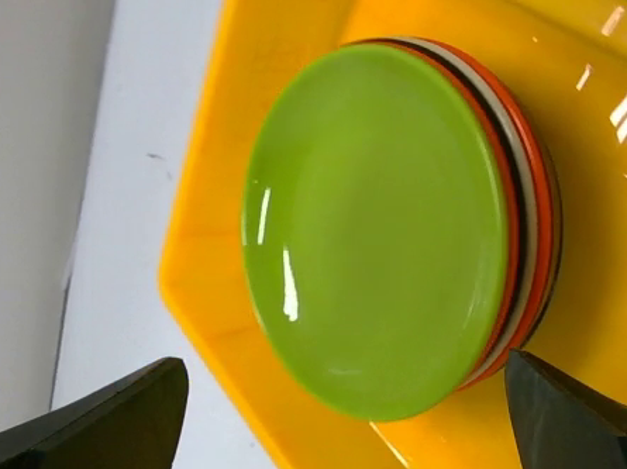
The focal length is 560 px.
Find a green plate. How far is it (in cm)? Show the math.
Pixel: (376, 226)
Edges: (368, 419), (380, 46)
Apparent size = √((380 − 368)² + (419 − 46)²) = 373 px
Actual size ≈ 14.7 cm
Depth = focal length × actual size / apparent size = 560 × 14.7 / 373 = 22.1 cm
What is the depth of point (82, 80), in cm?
54.3
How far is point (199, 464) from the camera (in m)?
0.481
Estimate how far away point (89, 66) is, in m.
0.537
